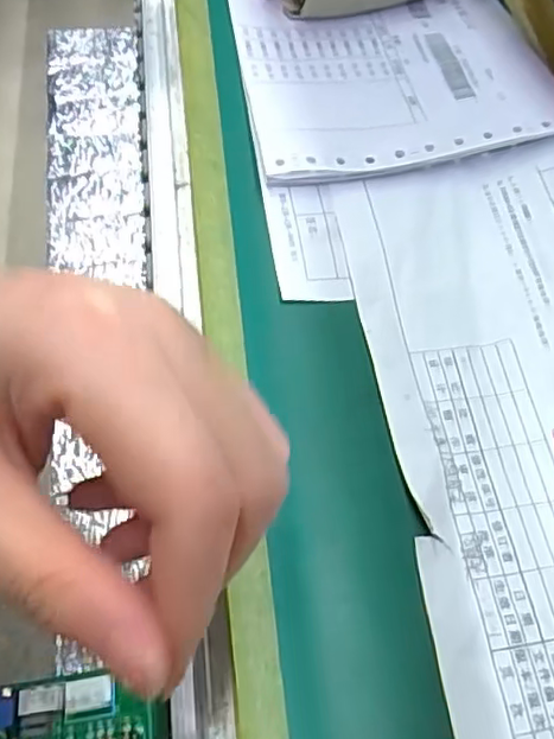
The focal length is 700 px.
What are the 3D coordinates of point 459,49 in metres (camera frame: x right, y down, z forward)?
(0.087, -0.152, 0.319)

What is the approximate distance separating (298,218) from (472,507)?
0.13 metres

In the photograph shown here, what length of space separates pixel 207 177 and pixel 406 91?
10.3 centimetres

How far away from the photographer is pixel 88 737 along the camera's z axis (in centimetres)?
20.0

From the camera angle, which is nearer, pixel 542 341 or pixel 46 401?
pixel 46 401

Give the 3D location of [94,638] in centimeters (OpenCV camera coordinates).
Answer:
(-3.2, 4.8, 13.0)

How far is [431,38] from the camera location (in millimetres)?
326

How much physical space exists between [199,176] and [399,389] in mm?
117

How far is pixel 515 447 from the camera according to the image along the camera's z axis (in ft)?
0.76

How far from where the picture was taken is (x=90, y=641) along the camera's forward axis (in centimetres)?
13.0

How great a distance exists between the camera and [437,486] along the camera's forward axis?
221 mm

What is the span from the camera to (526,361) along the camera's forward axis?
9.64 inches

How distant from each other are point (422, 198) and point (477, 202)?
22 mm

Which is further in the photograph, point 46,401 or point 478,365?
point 478,365

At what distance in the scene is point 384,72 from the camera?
1.021 feet

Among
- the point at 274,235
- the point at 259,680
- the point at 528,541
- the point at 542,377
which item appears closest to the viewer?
the point at 259,680

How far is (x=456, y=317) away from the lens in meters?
0.26

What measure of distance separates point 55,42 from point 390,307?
0.35 m

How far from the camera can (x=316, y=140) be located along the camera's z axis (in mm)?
285

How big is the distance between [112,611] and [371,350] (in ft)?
0.46

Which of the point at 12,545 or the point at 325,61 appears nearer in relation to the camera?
the point at 12,545

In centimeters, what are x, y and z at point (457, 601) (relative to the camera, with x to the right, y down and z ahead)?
(5.4, 6.9, 20.6)

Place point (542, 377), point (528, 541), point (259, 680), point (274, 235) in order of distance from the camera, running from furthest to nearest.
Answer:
point (274, 235)
point (542, 377)
point (528, 541)
point (259, 680)
